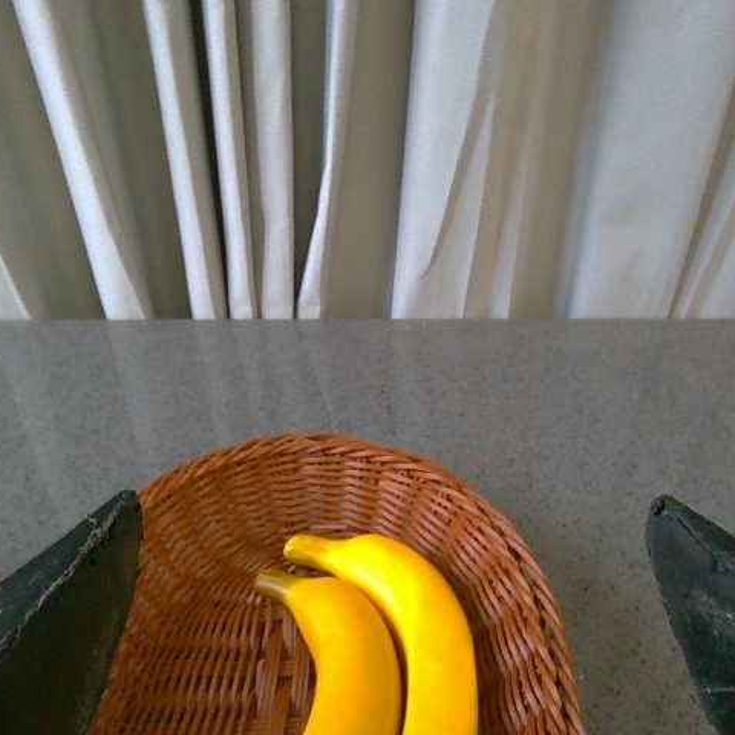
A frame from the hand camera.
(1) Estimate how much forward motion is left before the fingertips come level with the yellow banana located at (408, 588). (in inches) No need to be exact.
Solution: 6 inches
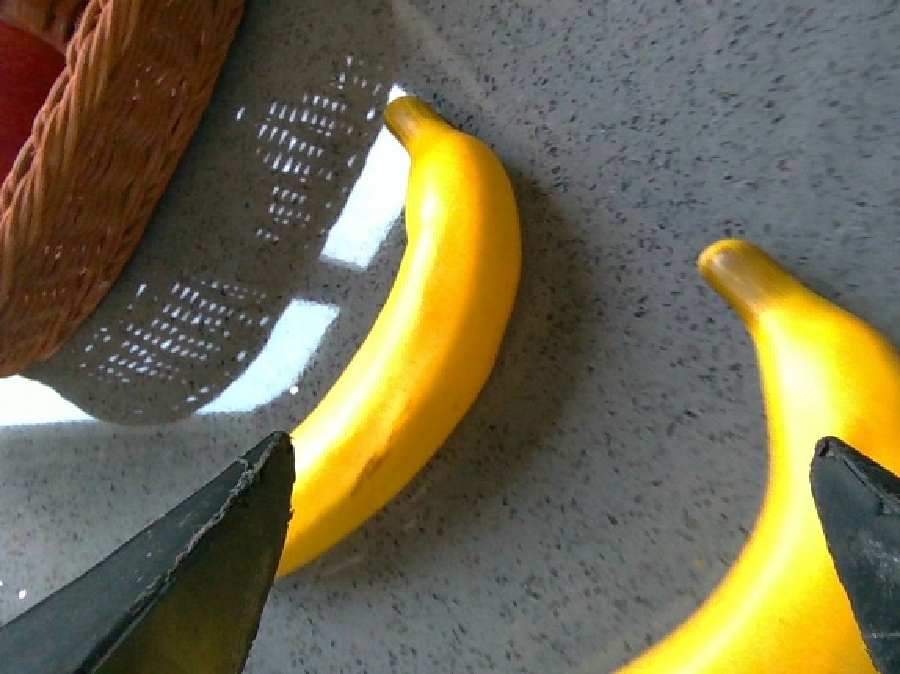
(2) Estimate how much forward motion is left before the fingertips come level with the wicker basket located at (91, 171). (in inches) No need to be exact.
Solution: 6 inches
